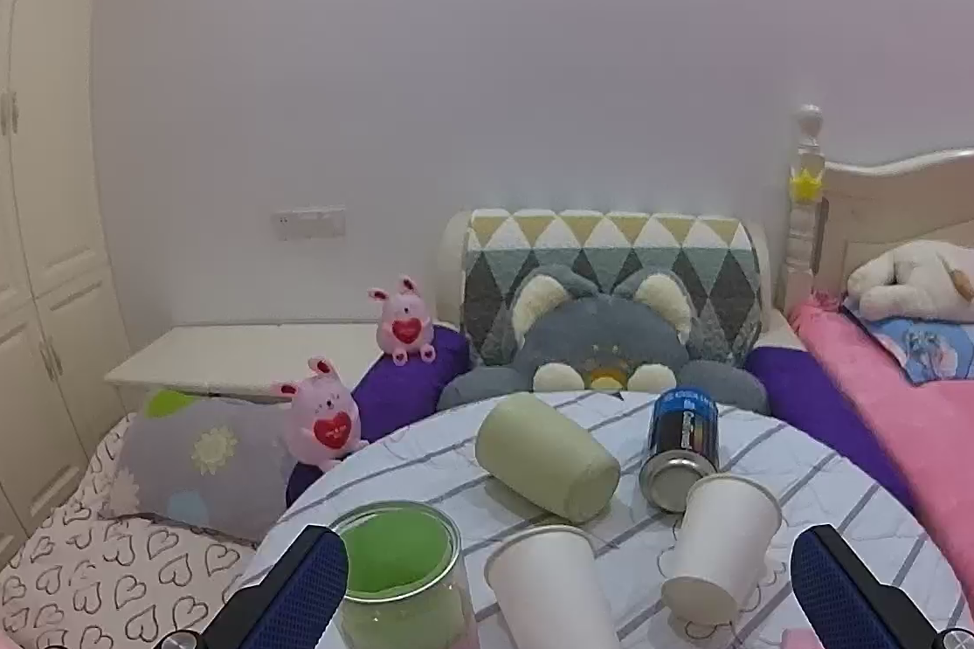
Operator: What's the minimum gripper opening that fits around the blue can?
Robot: 0.057 m.
Operator: What's the z-distance of the blue can from the camera?
Robot: 0.448 m.
